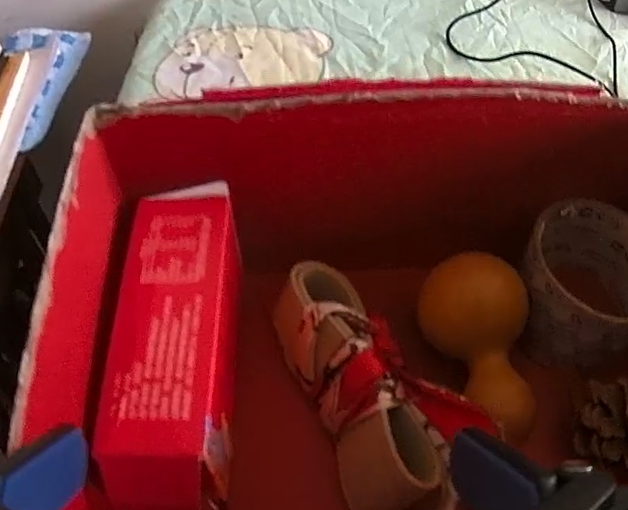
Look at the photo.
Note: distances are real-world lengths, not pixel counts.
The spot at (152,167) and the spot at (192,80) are 22.8cm apart.
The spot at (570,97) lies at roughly 24.3cm from the camera.
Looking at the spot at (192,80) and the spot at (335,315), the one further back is the spot at (192,80).
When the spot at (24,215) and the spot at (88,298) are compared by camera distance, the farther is the spot at (24,215).
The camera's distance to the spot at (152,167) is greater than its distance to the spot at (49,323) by 8.7cm.
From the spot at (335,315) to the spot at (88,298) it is 11.2cm.
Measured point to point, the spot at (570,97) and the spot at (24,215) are 58.3cm apart.
